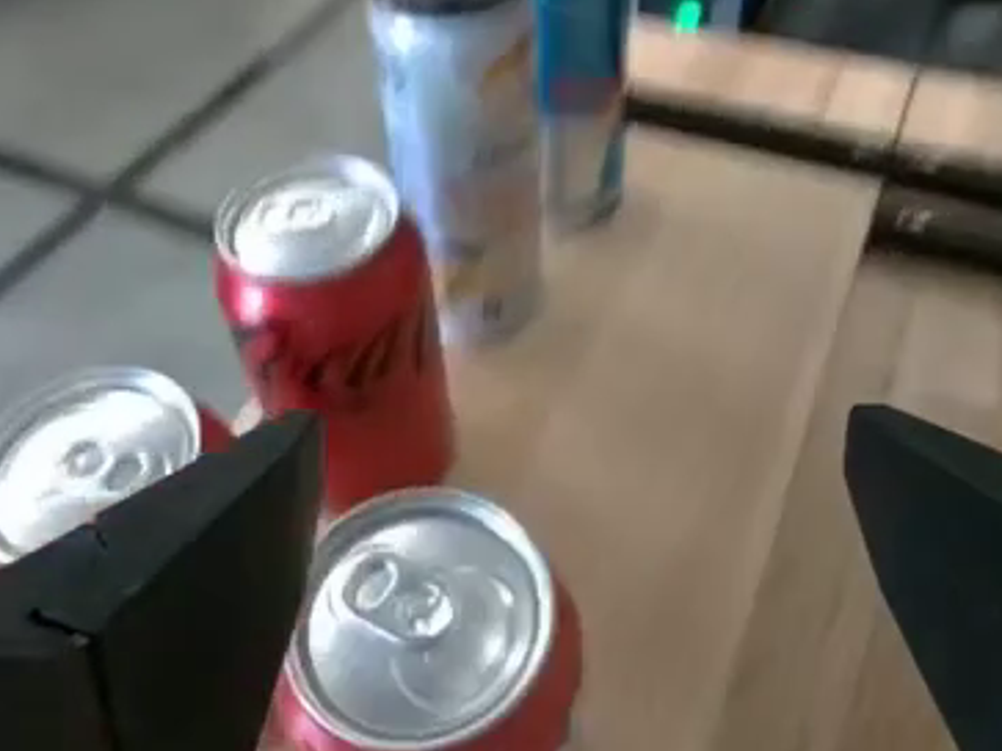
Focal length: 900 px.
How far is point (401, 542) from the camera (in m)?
0.17
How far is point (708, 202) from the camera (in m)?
0.43
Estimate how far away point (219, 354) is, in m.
1.61
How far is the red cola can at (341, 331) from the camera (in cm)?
26.4
